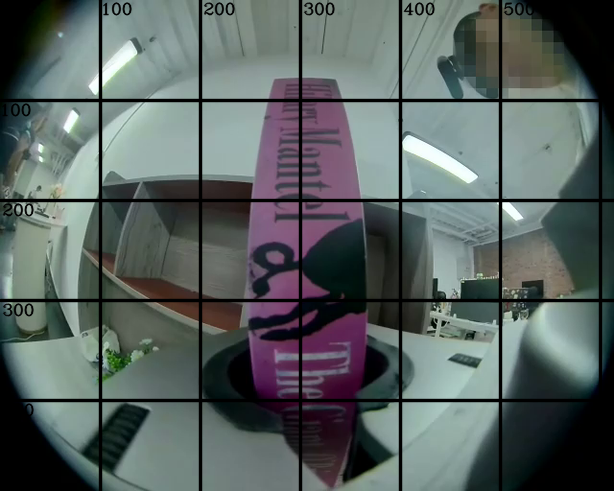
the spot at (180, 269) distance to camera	29 cm
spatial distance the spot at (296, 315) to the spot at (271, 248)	3 cm
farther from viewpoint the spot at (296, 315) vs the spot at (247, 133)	the spot at (247, 133)
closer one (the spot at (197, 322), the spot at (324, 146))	the spot at (324, 146)
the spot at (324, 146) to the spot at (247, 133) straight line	50 cm
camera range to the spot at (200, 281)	29 cm
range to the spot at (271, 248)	7 cm
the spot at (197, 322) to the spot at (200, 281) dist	17 cm
